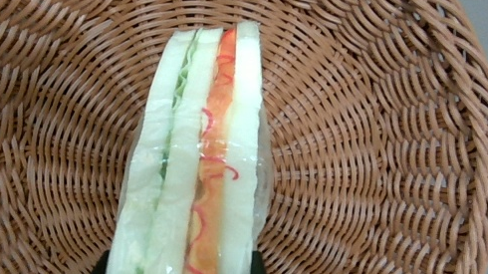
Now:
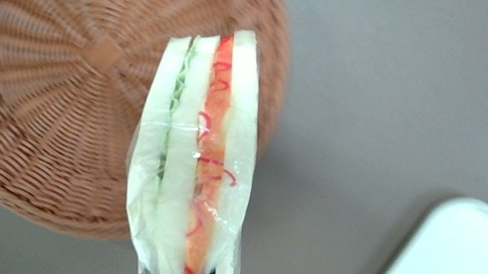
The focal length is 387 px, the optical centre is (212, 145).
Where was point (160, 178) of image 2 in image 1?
moved
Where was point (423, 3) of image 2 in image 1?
out of view
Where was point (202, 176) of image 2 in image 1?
moved
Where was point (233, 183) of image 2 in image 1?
moved
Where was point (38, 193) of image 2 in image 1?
out of view
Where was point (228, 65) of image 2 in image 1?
moved
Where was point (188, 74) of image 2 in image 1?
moved
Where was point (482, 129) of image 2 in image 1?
out of view
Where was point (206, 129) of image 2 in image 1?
moved
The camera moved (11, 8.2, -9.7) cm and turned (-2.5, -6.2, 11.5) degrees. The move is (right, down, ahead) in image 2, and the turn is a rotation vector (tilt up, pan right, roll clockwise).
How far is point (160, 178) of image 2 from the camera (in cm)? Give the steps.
Match in image 1: it moved, so can't triangulate
Depth ≈ 15.3 cm
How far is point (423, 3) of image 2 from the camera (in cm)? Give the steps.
Match in image 1: out of view, so can't triangulate
Depth ≈ 30.7 cm
